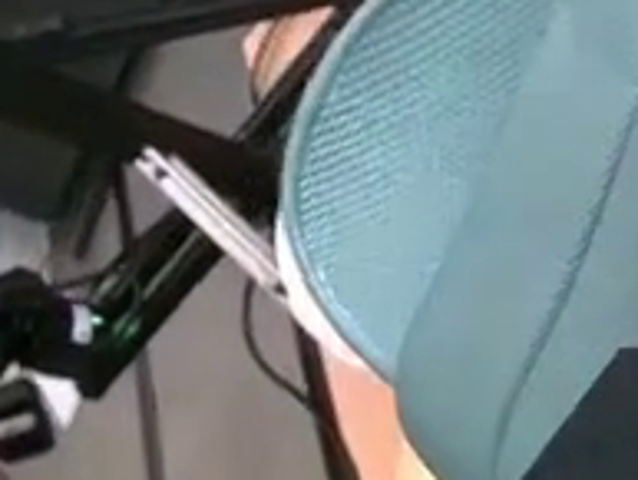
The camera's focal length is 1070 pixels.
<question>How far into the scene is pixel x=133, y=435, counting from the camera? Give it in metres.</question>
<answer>3.01 m</answer>
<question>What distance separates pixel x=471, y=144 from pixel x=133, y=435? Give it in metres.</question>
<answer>2.95 m</answer>
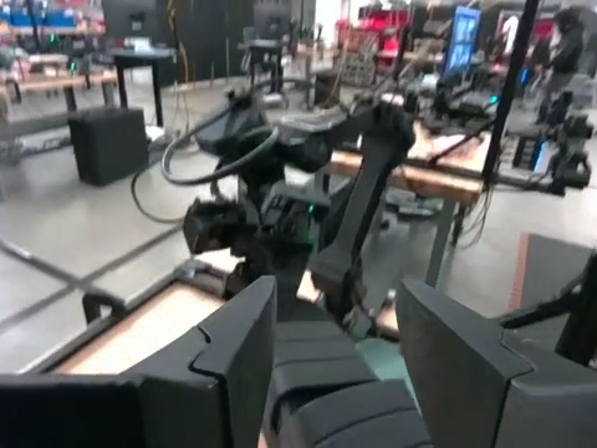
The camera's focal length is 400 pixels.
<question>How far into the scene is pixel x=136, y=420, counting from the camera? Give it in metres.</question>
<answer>0.03 m</answer>
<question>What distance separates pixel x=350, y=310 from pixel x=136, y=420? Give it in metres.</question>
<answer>0.69 m</answer>
